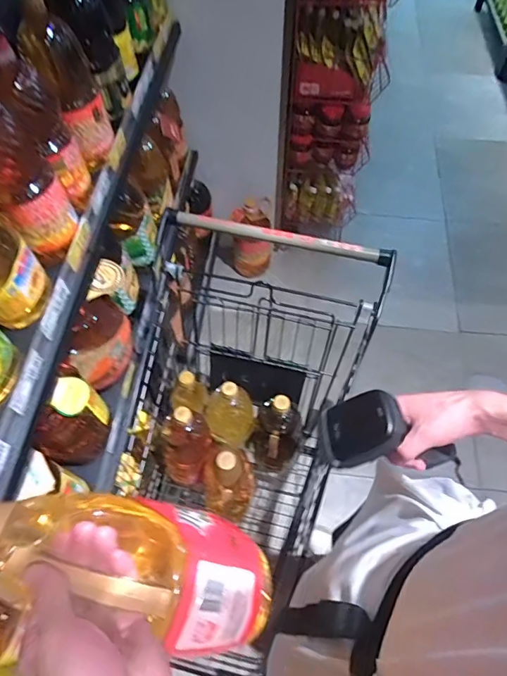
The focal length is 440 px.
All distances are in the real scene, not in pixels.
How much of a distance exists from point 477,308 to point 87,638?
175.7 centimetres

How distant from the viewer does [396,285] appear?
173.7cm

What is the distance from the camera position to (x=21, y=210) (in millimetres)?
652

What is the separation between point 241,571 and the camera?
0.357 meters

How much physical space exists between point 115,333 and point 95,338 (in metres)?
0.049

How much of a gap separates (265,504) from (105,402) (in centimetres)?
43.6

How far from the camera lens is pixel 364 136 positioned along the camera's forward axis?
1.399 metres

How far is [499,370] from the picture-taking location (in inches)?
62.96

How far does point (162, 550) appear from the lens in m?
0.347

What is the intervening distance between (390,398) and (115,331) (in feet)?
2.204

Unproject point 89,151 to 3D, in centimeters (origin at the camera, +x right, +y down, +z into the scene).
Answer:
(-31.0, -35.2, 83.5)

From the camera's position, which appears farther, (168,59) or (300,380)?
(168,59)

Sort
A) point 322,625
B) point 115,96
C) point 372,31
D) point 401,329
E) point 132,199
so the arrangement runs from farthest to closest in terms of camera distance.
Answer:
1. point 401,329
2. point 372,31
3. point 132,199
4. point 115,96
5. point 322,625

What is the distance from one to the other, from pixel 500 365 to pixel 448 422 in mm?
1328

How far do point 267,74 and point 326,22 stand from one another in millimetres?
201

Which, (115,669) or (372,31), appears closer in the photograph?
(115,669)

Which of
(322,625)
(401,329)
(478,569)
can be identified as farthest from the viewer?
(401,329)

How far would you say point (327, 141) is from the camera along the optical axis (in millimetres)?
1416

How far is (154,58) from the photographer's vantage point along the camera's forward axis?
1.024 m

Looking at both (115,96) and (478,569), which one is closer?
(478,569)

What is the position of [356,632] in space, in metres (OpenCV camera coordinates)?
(0.088, 0.251, 0.377)

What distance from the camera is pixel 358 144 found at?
1.432m

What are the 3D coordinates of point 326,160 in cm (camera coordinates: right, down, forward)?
(24.6, -60.0, 149.4)
